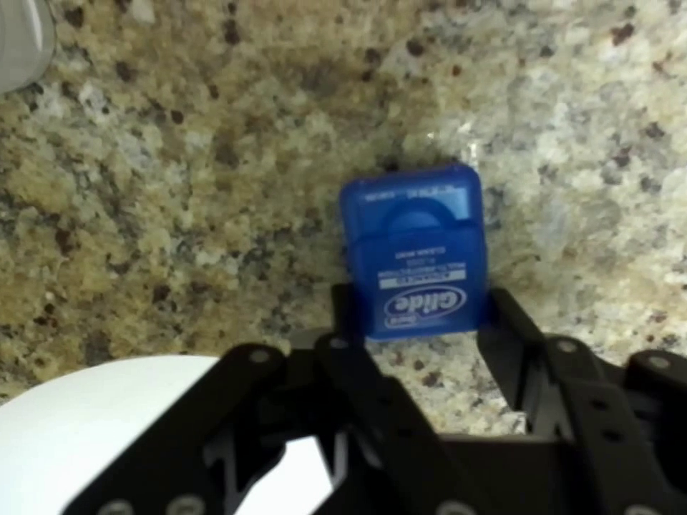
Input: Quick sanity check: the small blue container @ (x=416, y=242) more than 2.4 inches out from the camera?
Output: Yes
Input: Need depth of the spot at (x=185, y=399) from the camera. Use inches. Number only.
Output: 4.0
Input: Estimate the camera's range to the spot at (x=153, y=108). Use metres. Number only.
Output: 0.162
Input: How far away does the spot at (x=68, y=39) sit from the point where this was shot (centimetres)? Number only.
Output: 15.7
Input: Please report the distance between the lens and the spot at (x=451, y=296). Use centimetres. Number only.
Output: 15.1
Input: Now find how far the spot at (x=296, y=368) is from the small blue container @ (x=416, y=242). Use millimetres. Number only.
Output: 48
